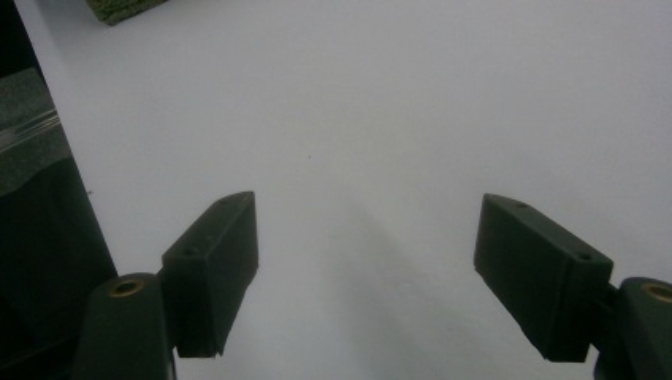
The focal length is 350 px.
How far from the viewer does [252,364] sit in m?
0.16

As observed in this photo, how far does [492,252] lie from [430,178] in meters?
0.11

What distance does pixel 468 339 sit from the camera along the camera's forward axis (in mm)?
158

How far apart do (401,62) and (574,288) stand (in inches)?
8.66

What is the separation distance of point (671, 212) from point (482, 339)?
0.405 ft

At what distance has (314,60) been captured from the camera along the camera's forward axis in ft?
0.87

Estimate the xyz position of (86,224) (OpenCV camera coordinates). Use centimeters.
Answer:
(-20.4, 2.8, 27.9)

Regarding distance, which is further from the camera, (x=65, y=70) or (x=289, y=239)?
(x=65, y=70)

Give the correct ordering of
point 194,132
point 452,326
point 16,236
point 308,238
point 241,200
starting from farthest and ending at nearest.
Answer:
1. point 16,236
2. point 194,132
3. point 308,238
4. point 452,326
5. point 241,200

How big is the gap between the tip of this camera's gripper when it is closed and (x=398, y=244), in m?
0.08

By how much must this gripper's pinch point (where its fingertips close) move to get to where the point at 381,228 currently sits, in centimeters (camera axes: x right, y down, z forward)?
(1.6, 1.5, 7.8)

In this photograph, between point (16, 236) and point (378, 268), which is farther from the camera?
point (16, 236)

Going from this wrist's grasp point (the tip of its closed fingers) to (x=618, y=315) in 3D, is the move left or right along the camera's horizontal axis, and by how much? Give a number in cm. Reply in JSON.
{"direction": "right", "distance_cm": 4.3}

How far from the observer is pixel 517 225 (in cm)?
8.3

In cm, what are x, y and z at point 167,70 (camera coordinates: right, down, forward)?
(-13.4, -9.5, 27.3)

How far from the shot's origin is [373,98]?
23.9 centimetres

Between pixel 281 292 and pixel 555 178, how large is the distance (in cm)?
16.6

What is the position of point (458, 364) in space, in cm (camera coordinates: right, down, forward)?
(5.5, 7.8, 15.3)

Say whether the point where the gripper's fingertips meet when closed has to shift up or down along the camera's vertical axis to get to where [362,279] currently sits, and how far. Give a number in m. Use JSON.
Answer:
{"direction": "down", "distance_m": 0.039}

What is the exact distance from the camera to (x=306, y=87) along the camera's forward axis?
0.821 ft

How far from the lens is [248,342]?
16.6 centimetres

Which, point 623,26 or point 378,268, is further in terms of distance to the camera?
point 623,26

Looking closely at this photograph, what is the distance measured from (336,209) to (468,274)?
0.08 meters

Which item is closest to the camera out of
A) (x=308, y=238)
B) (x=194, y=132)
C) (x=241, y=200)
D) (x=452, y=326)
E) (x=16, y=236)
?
(x=241, y=200)

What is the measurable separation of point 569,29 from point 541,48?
0.109 feet

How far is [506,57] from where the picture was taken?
250mm

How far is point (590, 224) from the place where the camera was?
181 millimetres
